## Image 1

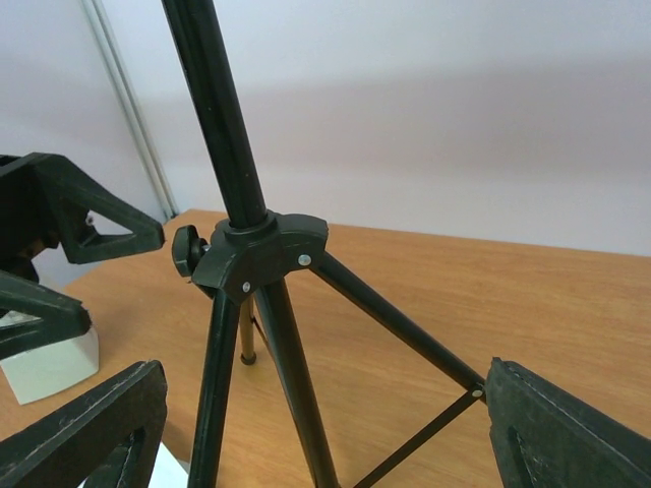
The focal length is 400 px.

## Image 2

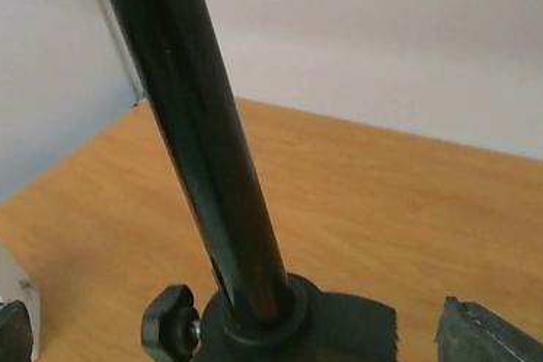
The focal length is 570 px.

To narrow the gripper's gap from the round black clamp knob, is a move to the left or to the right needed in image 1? left
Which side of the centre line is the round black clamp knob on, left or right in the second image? left
